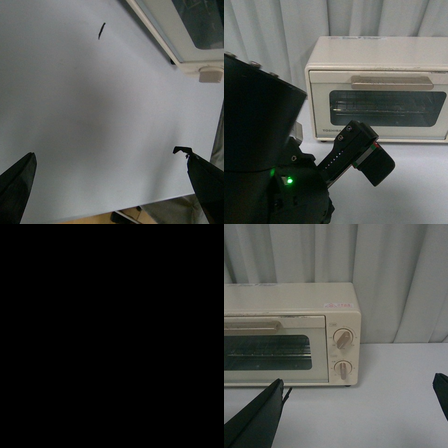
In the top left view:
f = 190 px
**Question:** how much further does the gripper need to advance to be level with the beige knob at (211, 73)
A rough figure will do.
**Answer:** 19 cm along the approach axis.

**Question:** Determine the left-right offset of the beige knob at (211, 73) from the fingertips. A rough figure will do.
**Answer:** Just about 17 cm to the right.

